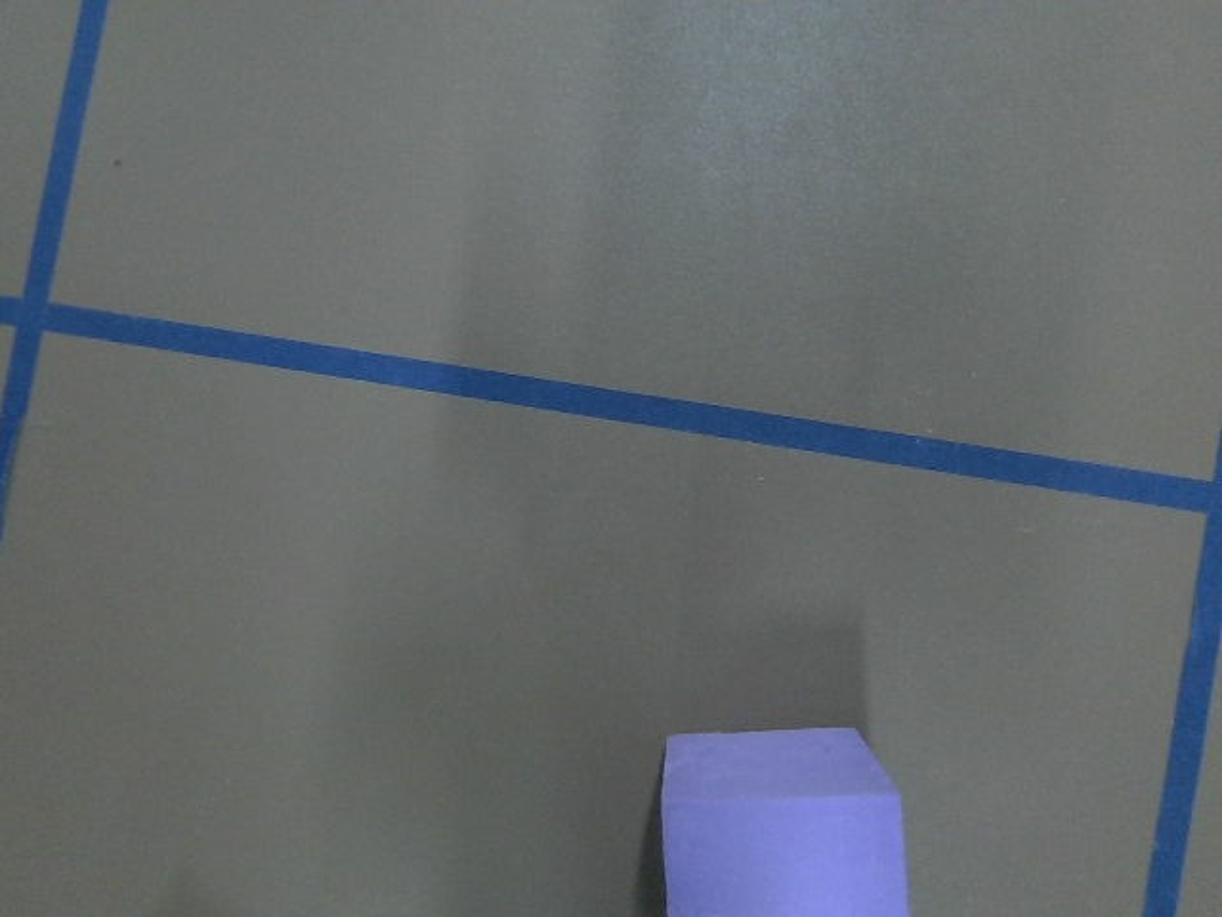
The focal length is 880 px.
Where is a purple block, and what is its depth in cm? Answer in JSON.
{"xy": [783, 822], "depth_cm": 22.4}
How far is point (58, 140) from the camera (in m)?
0.307
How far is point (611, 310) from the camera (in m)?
0.290
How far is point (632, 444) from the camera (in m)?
0.288
